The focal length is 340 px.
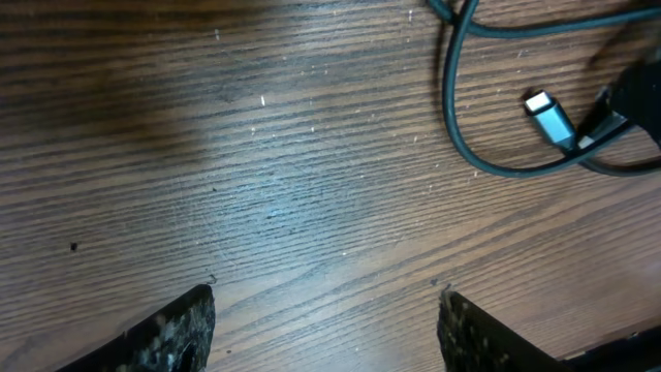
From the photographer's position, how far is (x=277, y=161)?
120mm

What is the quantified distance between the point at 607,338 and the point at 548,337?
0.09 metres

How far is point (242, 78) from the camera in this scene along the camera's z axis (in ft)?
0.33

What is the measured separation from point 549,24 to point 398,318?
0.527ft

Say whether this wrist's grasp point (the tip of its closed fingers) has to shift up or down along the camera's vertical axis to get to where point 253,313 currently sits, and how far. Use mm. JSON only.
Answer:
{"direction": "down", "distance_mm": 27}

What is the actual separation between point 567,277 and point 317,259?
0.18m

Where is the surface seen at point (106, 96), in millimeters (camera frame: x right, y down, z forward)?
(-64, -26, 95)

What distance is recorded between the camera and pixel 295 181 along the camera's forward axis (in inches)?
4.99

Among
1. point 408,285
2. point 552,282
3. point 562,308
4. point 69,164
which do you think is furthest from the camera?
point 562,308

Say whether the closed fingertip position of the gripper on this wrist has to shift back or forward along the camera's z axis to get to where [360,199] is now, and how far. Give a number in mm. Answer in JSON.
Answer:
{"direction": "forward", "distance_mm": 45}

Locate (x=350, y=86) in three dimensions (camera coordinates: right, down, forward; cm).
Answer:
(0.6, -3.4, 11.2)

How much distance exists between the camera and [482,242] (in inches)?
6.99

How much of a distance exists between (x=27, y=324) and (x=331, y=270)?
12.3cm

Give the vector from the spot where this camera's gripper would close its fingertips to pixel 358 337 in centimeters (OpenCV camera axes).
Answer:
(1.7, 5.4, 10.0)

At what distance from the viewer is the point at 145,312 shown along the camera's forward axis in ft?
0.47

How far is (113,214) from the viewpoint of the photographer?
11.5 cm

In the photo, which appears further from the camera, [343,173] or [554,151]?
[554,151]

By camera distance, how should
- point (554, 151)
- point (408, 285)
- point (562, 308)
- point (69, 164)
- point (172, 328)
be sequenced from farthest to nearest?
1. point (562, 308)
2. point (408, 285)
3. point (554, 151)
4. point (69, 164)
5. point (172, 328)

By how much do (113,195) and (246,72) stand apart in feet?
0.20

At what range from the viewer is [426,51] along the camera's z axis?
0.11m

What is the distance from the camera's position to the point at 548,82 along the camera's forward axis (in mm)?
132

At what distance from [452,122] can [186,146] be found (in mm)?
94

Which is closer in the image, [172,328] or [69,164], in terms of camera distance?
[172,328]

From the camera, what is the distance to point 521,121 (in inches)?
5.48

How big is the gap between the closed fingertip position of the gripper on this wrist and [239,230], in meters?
0.05

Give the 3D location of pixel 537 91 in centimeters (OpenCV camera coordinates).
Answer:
(8.3, -3.8, 13.3)

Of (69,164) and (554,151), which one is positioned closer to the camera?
(69,164)
